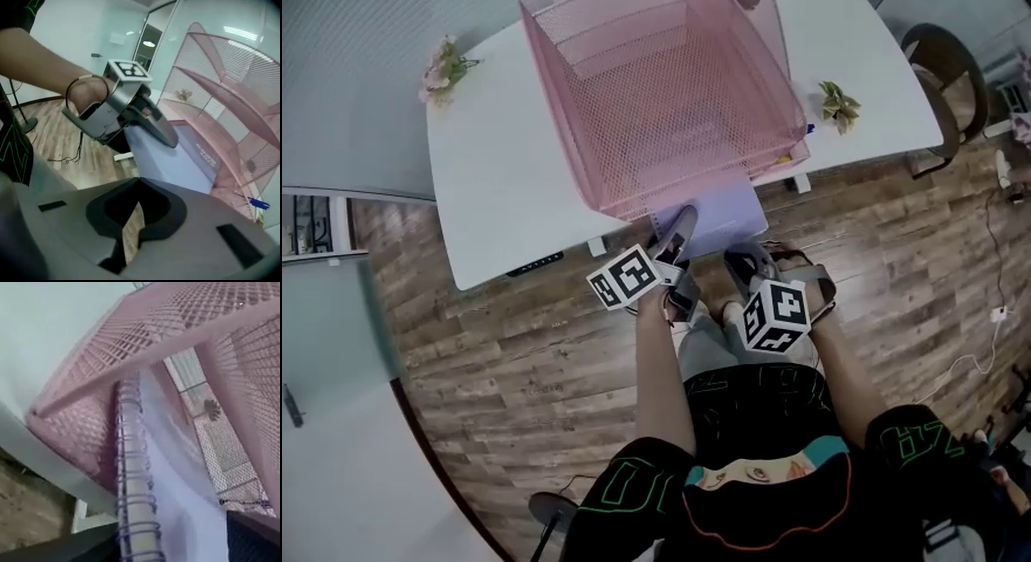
For the point at (32, 488) versus the point at (56, 328), closer to the camera is the point at (56, 328).
Measured from the camera, the point at (30, 531) sits behind the point at (49, 308) by 623 millimetres.
From the lens, the point at (27, 398) is about 64 millimetres away.
From the viewpoint of this photo, the point at (233, 546) is 78 millimetres away.
The range from the camera to the point at (234, 537) is 76 millimetres.
